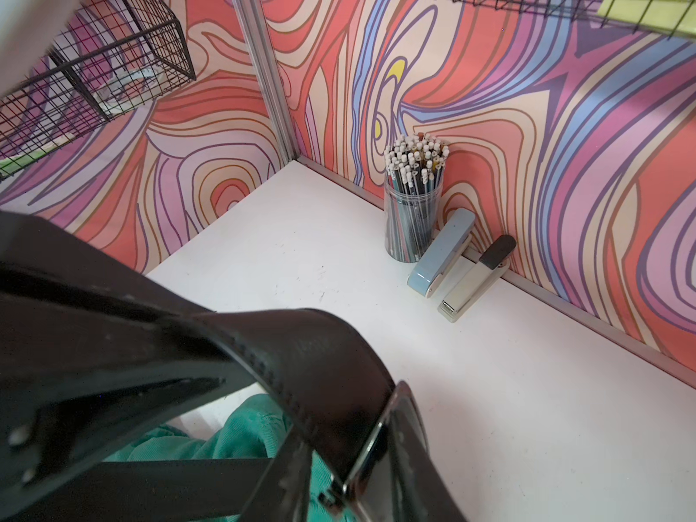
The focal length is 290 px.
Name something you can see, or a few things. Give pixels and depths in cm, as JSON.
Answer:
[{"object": "buckle", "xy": [383, 451], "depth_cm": 7.3}, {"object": "strap", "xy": [311, 353], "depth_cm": 9.4}]

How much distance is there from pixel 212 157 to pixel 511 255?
2.000 ft

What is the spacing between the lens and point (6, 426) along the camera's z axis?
0.063 meters

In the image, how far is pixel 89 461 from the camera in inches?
3.54

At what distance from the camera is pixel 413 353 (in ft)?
1.423

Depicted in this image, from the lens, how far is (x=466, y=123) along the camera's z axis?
0.415 meters

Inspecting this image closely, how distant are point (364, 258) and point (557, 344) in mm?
320

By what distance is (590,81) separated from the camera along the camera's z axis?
0.980 feet

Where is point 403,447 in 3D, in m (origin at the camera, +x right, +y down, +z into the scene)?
(0.014, 0.043, 0.071)

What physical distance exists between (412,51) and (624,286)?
16.64 inches

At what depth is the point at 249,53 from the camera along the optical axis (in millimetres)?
572

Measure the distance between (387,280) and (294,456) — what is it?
43.9 cm

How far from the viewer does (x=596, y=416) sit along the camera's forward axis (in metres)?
0.363

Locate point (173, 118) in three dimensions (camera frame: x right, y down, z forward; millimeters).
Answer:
(-316, -241, 536)

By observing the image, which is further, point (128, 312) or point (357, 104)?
point (357, 104)

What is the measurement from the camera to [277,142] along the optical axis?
0.710 m

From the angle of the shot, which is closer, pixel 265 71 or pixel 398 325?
pixel 398 325

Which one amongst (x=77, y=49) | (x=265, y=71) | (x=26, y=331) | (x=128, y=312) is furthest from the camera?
(x=265, y=71)
